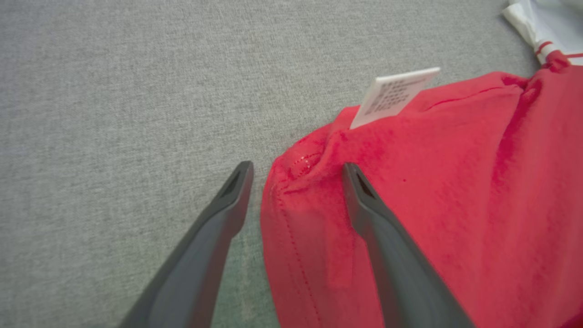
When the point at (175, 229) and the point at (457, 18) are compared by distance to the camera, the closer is the point at (175, 229).
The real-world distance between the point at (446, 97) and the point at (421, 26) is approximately 8cm.
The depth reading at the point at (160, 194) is 10cm.
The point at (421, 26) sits 17cm from the camera.
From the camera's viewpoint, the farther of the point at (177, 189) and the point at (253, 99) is the point at (253, 99).
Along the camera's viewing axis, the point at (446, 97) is 13cm out.
